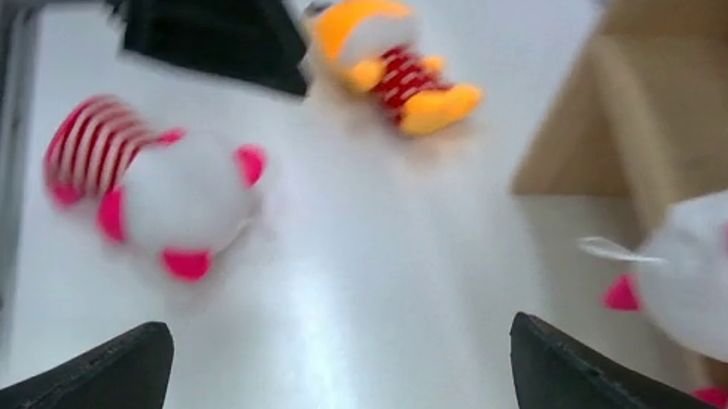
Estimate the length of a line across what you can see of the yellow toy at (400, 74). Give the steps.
Real size ≈ 16.9 cm
Endpoints: (338, 1), (444, 126)
Size in the image = √((444 - 338)² + (126 - 1)²) = 164 px
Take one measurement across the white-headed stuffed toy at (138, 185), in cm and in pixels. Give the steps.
Real size ≈ 18.3 cm
Endpoints: (46, 153), (244, 222)
Size in the image = √((244 - 46)² + (222 - 153)²) = 210 px
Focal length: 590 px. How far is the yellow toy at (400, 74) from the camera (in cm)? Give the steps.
Distance = focal length × real size / size in the image = 590 × 16.9 / 164 = 60.8 cm
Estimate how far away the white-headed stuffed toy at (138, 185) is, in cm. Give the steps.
Distance = focal length × real size / size in the image = 590 × 18.3 / 210 = 51.4 cm
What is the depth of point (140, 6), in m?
0.245
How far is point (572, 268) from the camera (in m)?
0.580
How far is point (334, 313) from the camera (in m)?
0.535
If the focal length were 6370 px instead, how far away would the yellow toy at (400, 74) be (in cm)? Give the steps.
Distance = focal length × real size / size in the image = 6370 × 16.9 / 164 = 656.4 cm
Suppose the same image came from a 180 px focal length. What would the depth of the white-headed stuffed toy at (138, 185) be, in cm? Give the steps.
Distance = focal length × real size / size in the image = 180 × 18.3 / 210 = 15.7 cm
